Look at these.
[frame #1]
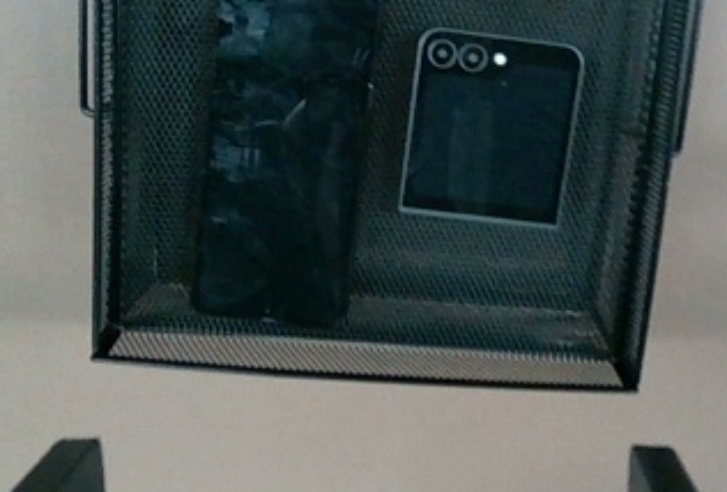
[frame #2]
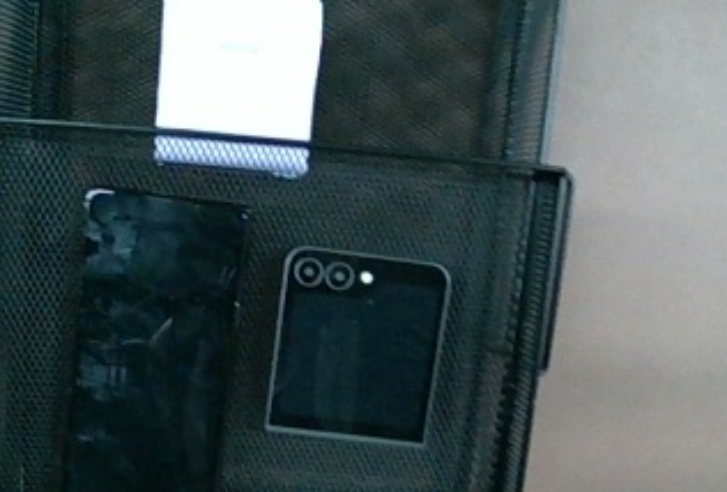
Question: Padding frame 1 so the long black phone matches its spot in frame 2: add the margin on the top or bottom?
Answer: Top.

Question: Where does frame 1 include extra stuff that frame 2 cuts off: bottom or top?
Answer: Bottom.

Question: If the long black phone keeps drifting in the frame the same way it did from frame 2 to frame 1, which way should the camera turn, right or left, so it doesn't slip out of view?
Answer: Right.

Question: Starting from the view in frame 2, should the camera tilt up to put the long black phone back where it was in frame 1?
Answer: No.

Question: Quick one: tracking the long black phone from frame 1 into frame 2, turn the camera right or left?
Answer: Left.

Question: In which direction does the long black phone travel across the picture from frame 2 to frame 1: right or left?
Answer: Right.

